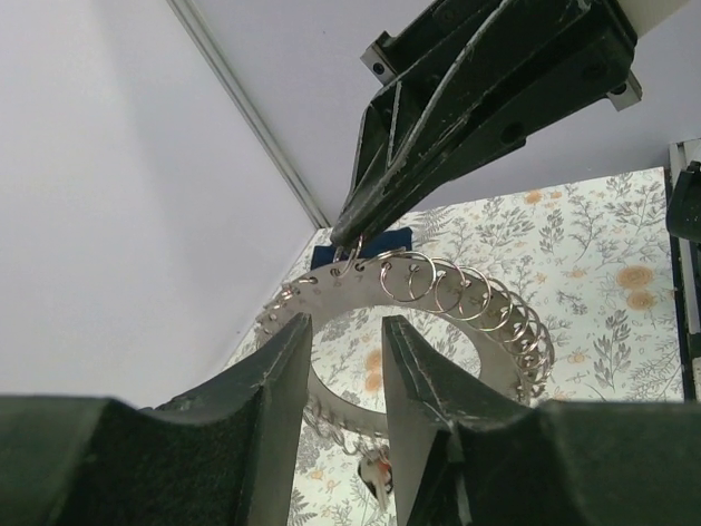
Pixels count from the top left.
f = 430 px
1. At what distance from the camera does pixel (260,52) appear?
86.5 cm
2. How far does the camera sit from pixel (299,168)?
103.2 cm
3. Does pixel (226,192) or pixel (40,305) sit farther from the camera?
Pixel (226,192)
